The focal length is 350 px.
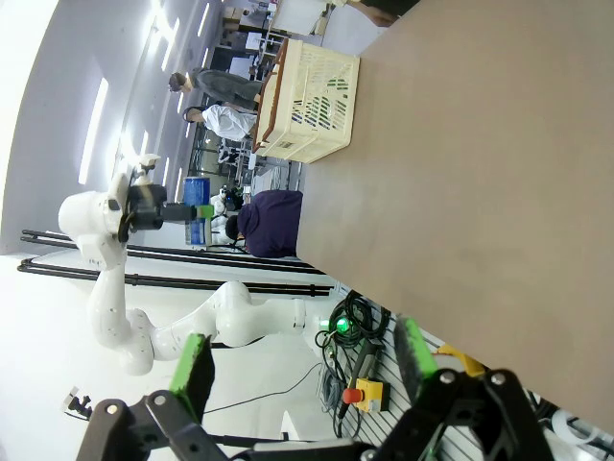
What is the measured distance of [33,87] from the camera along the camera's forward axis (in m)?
1.589

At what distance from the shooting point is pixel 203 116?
3.013 m

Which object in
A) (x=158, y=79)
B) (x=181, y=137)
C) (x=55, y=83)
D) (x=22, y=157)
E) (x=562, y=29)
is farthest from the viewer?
(x=181, y=137)

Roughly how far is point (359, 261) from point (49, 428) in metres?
1.535

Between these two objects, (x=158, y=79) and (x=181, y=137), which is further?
(x=181, y=137)

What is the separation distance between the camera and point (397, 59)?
0.628 meters

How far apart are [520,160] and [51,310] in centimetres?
185.7

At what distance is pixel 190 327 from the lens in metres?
0.914

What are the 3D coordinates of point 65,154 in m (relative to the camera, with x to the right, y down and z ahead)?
(-1.873, -0.646, 2.178)

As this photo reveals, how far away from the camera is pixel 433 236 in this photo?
0.478 metres

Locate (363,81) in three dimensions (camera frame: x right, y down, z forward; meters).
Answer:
(0.139, -0.388, 0.794)

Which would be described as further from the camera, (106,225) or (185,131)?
(185,131)

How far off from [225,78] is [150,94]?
1.767 m

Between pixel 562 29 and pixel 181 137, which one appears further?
pixel 181 137

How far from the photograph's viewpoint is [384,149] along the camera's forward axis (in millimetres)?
658

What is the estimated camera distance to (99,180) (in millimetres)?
2810

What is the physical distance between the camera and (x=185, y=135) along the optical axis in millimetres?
4779

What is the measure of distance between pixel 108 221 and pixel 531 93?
706 millimetres

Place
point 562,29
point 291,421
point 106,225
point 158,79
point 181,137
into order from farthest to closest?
point 181,137, point 158,79, point 291,421, point 106,225, point 562,29

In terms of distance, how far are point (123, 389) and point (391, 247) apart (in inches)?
53.73

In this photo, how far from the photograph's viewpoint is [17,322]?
124.0cm

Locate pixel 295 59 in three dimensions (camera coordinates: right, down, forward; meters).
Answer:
(-0.029, -0.430, 0.762)

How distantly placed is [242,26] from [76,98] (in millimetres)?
3610
